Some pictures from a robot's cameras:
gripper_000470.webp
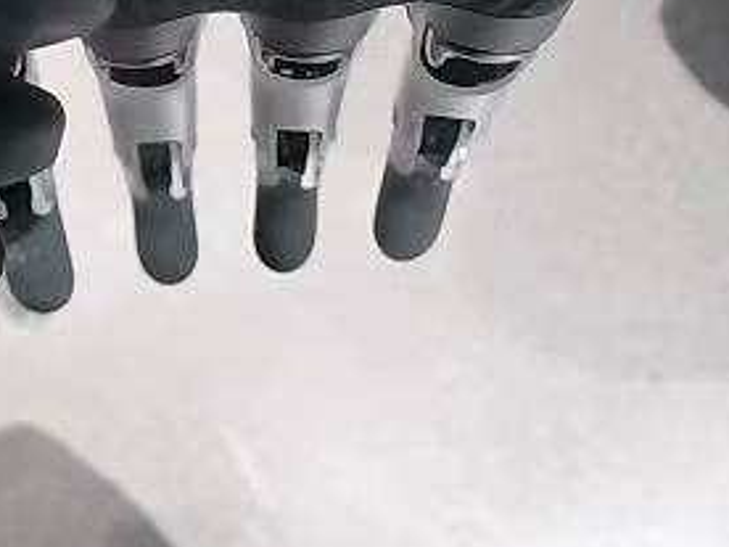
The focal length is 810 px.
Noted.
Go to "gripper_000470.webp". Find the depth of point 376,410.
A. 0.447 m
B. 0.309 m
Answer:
A. 0.447 m
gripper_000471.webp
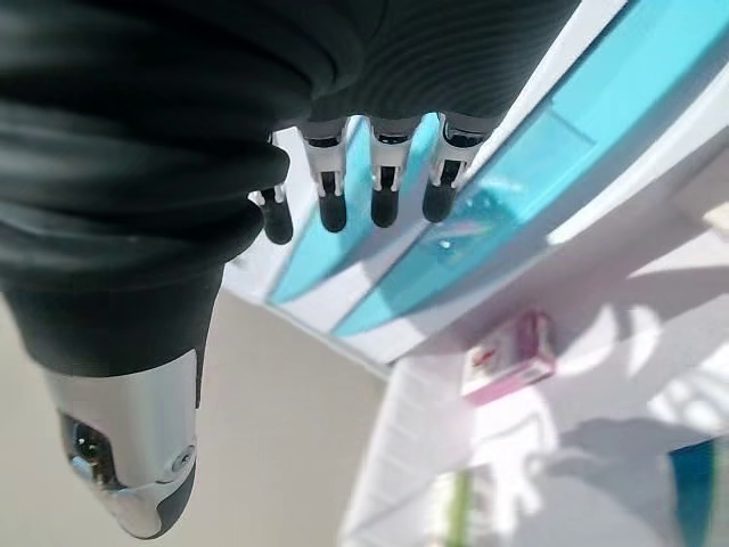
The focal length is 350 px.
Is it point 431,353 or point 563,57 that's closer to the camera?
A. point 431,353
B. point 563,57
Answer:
B. point 563,57
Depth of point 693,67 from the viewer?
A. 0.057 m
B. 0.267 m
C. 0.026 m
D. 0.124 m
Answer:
D. 0.124 m
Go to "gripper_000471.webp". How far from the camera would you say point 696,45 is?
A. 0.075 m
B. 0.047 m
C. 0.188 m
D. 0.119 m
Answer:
D. 0.119 m
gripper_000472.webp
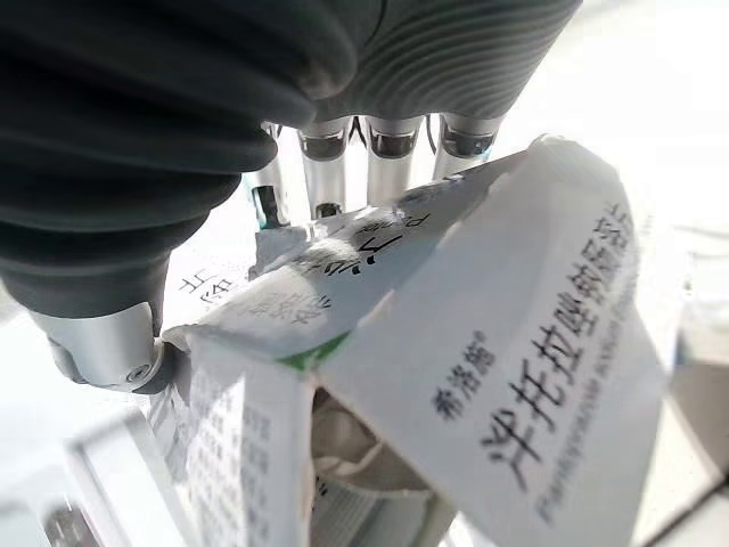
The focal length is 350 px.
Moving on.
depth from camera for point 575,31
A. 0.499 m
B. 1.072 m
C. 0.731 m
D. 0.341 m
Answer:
C. 0.731 m
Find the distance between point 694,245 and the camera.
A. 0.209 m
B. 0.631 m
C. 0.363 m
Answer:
B. 0.631 m
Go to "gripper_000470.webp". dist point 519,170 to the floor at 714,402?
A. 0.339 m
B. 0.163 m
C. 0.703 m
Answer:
B. 0.163 m
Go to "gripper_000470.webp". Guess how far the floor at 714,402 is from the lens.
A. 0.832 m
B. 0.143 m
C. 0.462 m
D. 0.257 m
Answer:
C. 0.462 m
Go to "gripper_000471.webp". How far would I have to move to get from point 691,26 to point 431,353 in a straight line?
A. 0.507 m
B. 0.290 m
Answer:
B. 0.290 m
